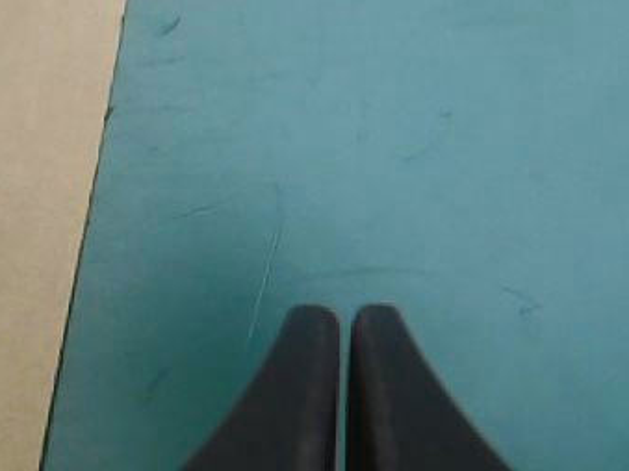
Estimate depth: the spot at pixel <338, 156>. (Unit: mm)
279 mm.
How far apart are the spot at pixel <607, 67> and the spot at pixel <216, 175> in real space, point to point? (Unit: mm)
130 mm.
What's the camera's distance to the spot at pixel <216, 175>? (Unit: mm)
275 mm.
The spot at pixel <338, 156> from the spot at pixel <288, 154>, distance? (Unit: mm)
15 mm.
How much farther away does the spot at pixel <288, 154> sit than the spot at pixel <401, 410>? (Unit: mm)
184 mm.
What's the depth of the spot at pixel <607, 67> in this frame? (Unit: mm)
289 mm.
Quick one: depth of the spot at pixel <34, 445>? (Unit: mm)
264 mm.
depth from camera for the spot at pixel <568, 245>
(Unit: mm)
284 mm.
